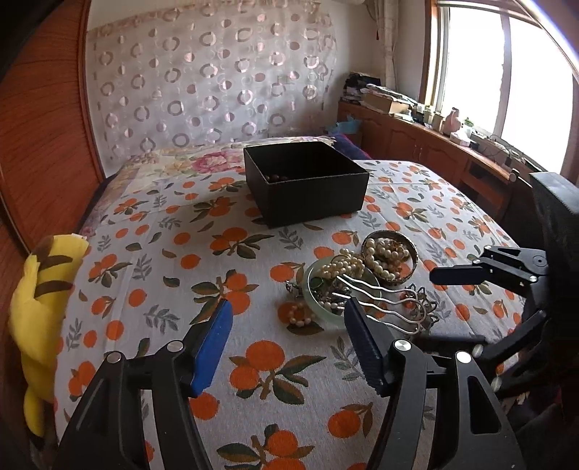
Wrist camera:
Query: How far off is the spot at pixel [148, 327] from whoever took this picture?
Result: roughly 0.15 meters
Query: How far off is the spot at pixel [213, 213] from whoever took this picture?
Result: roughly 0.27 meters
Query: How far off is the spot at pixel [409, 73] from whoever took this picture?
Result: roughly 1.38 meters
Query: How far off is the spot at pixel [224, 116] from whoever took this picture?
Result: roughly 1.74 meters
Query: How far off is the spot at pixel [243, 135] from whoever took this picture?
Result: roughly 1.93 meters
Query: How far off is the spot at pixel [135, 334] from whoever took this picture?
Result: roughly 0.14 meters
